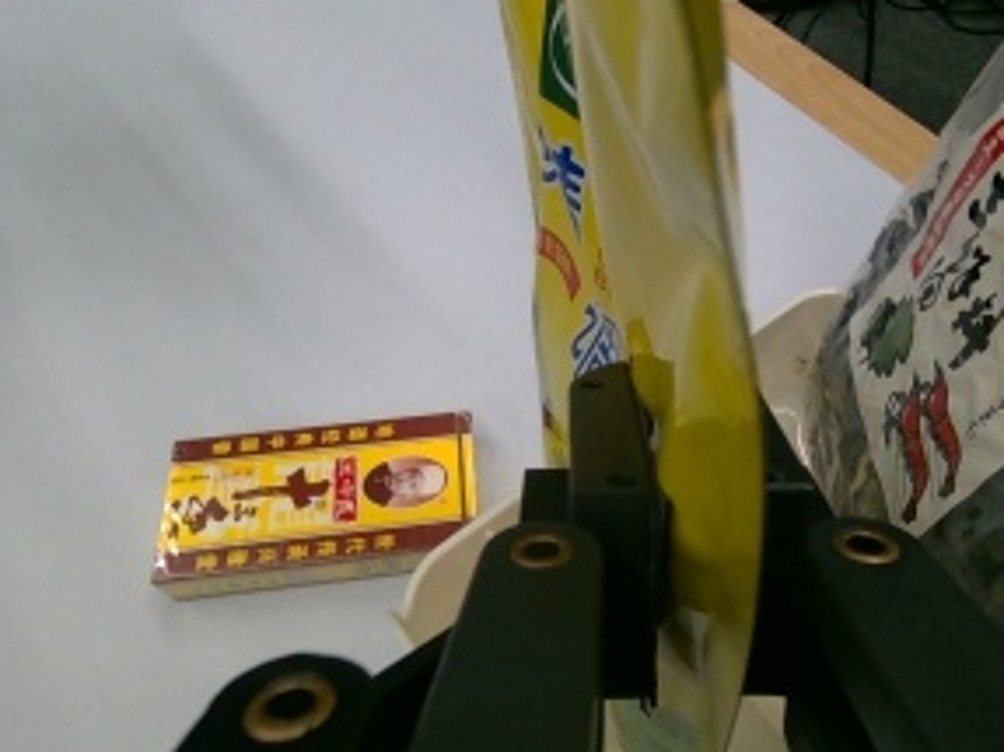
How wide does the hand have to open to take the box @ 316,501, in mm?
62
